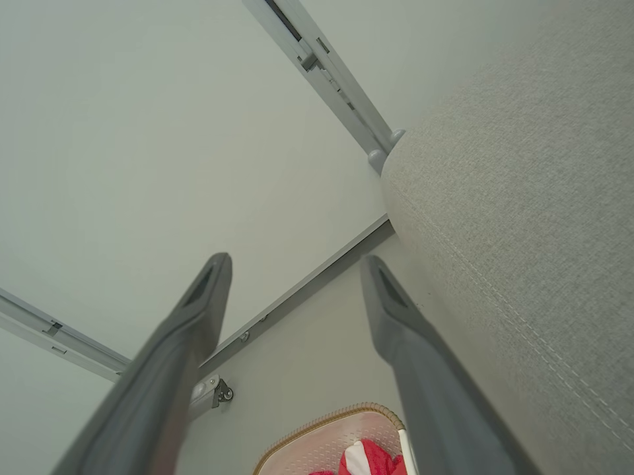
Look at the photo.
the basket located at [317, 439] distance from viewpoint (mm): 521
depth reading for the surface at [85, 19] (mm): 558
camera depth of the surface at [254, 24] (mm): 621
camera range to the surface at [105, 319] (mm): 900
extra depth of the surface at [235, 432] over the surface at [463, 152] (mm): 480
